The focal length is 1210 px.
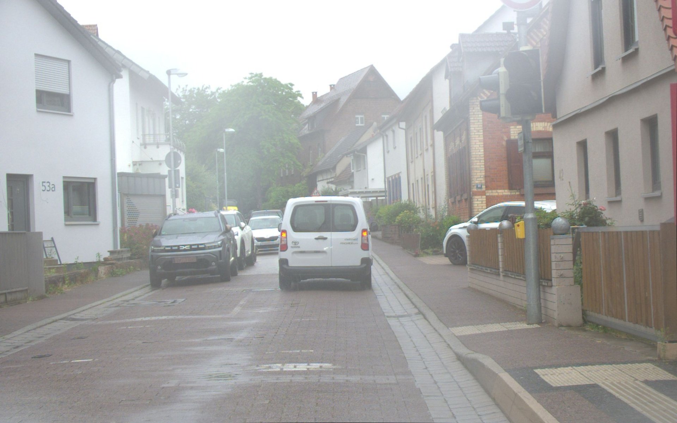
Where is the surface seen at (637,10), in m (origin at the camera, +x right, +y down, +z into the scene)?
(4.21, -2.73, 16.87)

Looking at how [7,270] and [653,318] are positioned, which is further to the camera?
[7,270]

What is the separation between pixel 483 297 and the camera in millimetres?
18835

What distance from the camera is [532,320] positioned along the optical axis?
1469 centimetres

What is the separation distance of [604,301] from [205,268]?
607 inches

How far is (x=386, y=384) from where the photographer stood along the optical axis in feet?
34.2

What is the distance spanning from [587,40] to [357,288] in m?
6.19

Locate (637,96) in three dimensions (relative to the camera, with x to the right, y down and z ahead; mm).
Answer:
(4094, -1494, 16431)

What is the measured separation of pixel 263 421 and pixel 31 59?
23285 mm

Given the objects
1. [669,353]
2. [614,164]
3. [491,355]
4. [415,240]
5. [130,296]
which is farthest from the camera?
[415,240]

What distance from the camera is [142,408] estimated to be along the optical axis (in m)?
9.43

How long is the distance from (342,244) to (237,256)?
5.28m

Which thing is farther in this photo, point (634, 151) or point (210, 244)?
point (210, 244)

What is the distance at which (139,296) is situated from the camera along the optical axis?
24.2m

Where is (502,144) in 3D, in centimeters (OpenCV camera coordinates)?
(511, -191, 3719)

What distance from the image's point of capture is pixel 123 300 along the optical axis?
23088mm

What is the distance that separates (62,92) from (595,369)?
78.9 ft

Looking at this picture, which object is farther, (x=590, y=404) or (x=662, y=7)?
(x=662, y=7)

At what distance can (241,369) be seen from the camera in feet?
37.8

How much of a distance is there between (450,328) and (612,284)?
295 centimetres

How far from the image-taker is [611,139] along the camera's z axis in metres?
17.9

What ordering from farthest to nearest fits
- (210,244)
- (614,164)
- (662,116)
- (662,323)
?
(210,244)
(614,164)
(662,116)
(662,323)

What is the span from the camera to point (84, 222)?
32.5 metres
